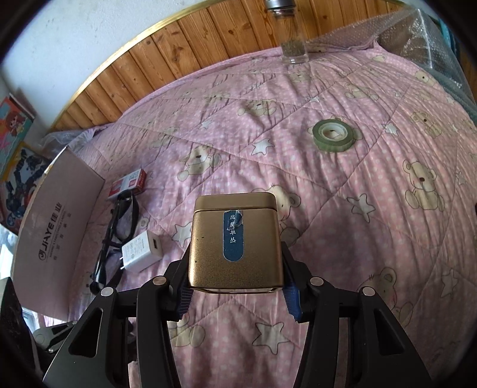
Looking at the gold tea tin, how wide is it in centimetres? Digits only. 4.4
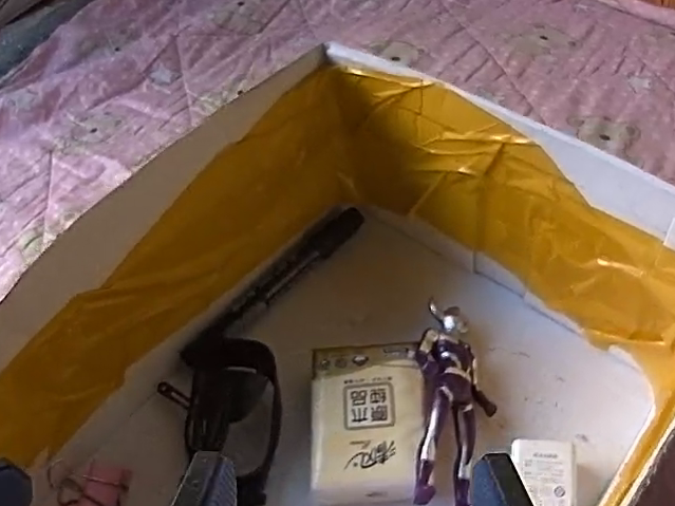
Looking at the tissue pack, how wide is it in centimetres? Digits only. 5.0
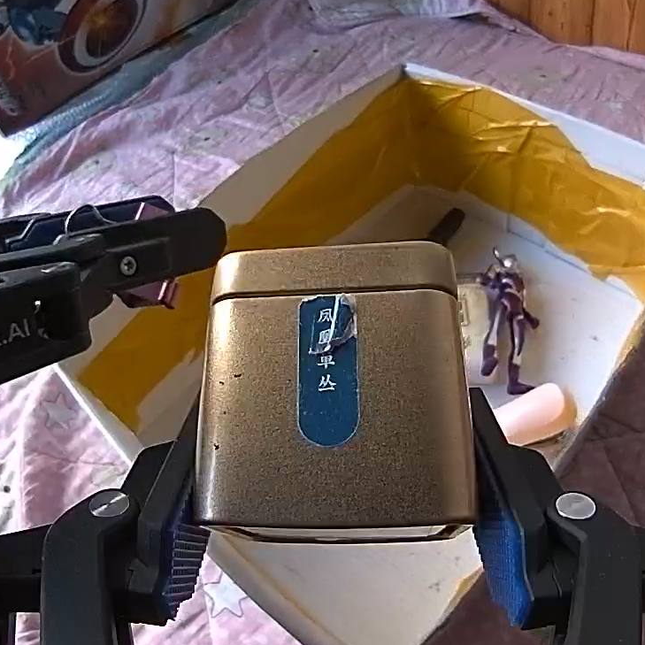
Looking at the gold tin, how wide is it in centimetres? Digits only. 4.4
